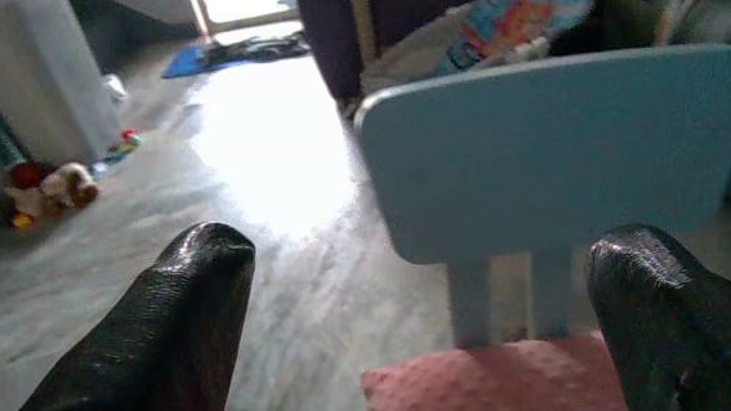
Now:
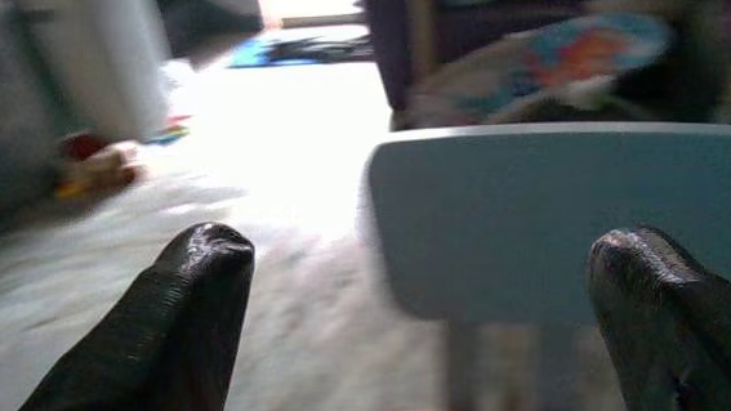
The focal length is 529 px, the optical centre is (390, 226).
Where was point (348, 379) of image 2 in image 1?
[348, 354]
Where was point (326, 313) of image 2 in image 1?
[314, 298]
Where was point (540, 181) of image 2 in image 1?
[525, 116]
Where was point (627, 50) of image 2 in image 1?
[557, 13]
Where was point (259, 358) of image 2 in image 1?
[254, 352]
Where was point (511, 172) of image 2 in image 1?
[498, 111]
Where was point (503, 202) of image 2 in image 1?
[494, 141]
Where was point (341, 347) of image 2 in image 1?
[334, 326]
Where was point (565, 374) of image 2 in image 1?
[564, 294]
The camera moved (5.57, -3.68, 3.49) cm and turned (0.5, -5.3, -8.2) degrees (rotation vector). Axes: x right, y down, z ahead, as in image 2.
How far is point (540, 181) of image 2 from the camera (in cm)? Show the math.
Match in image 1: (525, 116)
Lens distortion: small
With the camera's turn undone = (525, 116) rotated by (-0.5, 5.3, 8.2) degrees = (593, 142)
Disparity in x = 593 - 540 = 53 px
Pixels from centre = 593 - 390 = 203 px
Depth = (focal length * move right - pixels from centre * move ahead) / disparity = (529 * 5.57 - 203 * 3.49) / 53 = (2946.53 - 708.47) / 53 = 2238.06 / 53 = 42.2 cm
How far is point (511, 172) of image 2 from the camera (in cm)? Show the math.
Match in image 1: (498, 111)
Lens distortion: small
With the camera's turn undone = (498, 111) rotated by (-0.5, 5.3, 8.2) degrees = (565, 133)
Disparity in x = 565 - 511 = 54 px
Pixels from centre = 565 - 390 = 175 px
Depth = (focal length * move right - pixels from centre * move ahead) / disparity = (529 * 5.57 - 175 * 3.49) / 54 = (2946.53 - 610.75) / 54 = 2335.78 / 54 = 43.3 cm
